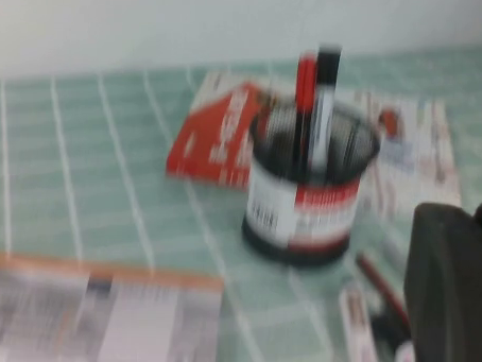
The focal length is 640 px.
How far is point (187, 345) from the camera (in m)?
0.378
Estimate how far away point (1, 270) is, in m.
0.418
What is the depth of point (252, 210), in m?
0.465
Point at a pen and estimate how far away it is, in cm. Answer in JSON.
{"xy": [328, 58], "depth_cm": 41.2}
